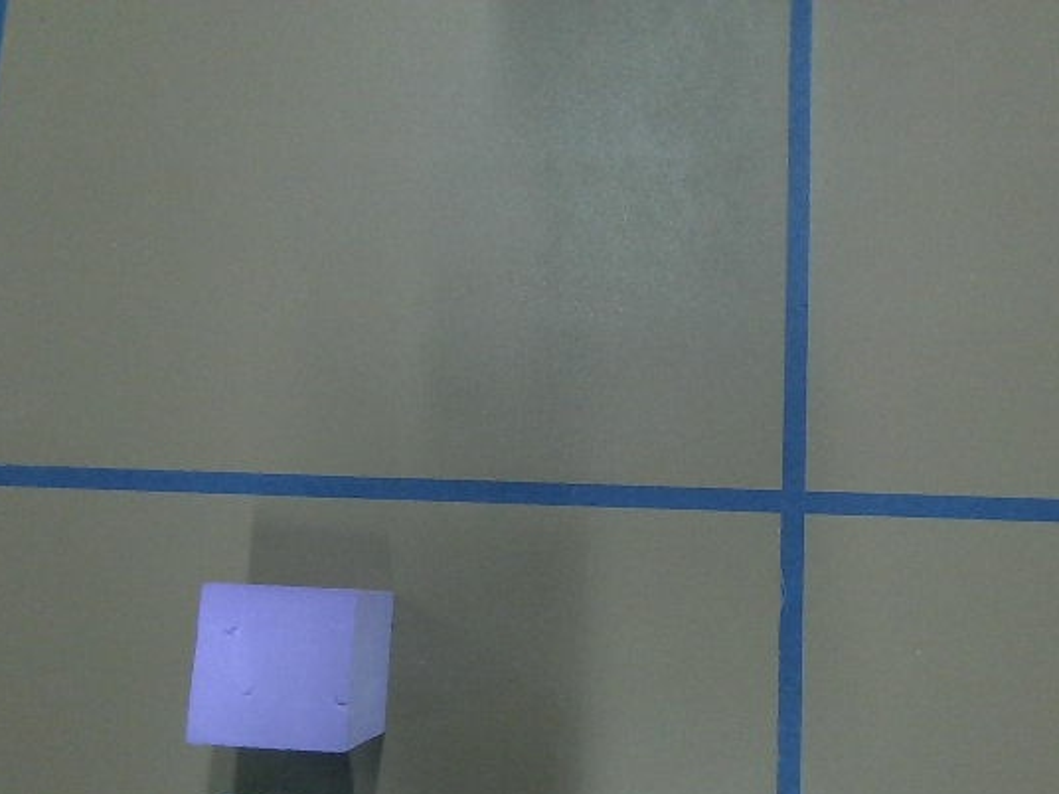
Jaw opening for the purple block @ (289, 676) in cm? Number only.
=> 7.7
